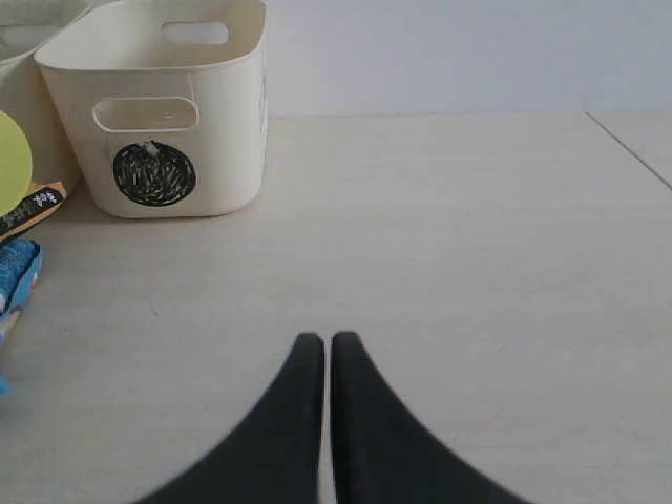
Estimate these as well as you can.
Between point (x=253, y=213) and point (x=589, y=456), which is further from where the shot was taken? point (x=253, y=213)
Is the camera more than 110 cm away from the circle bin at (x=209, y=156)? no
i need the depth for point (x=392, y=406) around 8.4 cm
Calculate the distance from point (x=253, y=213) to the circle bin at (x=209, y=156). around 7.4 cm
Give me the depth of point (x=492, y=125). around 64.4 cm
